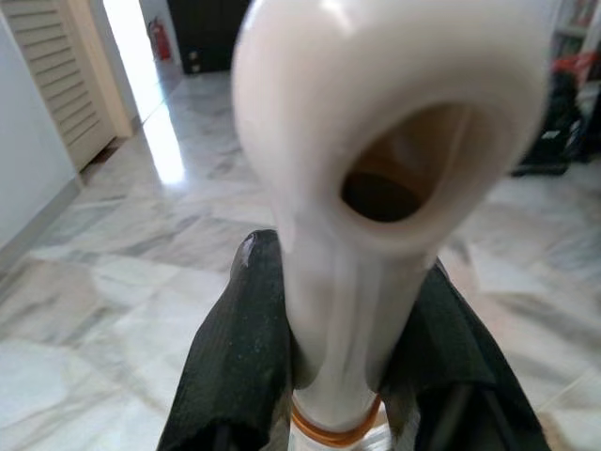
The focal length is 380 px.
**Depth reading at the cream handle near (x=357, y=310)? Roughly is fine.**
Around 6 cm.

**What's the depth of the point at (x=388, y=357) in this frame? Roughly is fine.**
Depth: 7 cm.

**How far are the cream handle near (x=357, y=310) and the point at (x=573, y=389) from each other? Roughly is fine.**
My estimate is 105 cm.

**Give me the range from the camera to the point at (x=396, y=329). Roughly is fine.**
About 6 cm.

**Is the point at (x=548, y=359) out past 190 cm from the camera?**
no

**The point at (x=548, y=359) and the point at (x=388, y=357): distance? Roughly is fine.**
They're about 105 cm apart.

